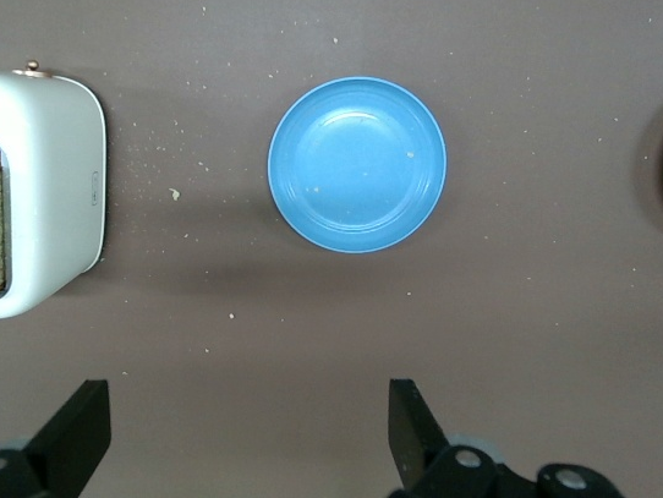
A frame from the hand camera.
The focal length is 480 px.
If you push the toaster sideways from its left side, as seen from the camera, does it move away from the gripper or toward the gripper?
Toward the gripper

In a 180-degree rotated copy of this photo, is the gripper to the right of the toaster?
No

